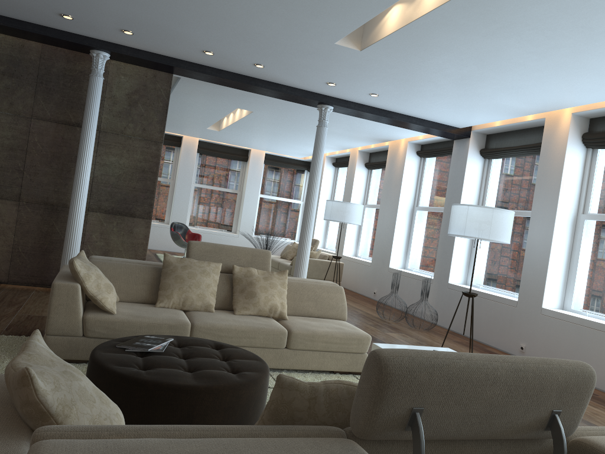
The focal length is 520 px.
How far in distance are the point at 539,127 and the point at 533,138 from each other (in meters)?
0.15

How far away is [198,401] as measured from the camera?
2.65 metres

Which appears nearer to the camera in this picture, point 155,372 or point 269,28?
point 155,372

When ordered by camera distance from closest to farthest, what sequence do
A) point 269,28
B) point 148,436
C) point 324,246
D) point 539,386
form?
1. point 148,436
2. point 539,386
3. point 269,28
4. point 324,246

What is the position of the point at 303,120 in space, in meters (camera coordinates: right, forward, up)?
(0.02, 9.03, 1.84)

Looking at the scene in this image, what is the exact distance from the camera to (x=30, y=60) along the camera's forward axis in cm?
621

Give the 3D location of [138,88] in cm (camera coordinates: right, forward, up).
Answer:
(-208, 664, 175)

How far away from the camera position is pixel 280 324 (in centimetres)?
437

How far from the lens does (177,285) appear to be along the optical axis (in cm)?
434

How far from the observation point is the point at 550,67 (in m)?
4.82

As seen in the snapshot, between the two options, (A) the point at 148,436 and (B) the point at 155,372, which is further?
(B) the point at 155,372

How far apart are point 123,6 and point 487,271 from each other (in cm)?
584

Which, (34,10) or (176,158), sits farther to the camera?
(176,158)

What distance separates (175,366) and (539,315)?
191 inches

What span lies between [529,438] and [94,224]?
235 inches

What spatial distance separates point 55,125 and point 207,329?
12.5 feet

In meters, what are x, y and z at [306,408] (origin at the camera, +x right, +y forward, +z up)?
(0.01, 1.51, -0.52)

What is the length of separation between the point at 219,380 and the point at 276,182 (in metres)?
12.2

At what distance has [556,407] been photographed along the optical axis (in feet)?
5.26

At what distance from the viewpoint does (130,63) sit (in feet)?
21.4

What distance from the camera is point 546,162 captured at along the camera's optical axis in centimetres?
645

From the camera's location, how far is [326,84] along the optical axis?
654 cm

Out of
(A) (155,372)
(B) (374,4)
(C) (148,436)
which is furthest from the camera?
(B) (374,4)
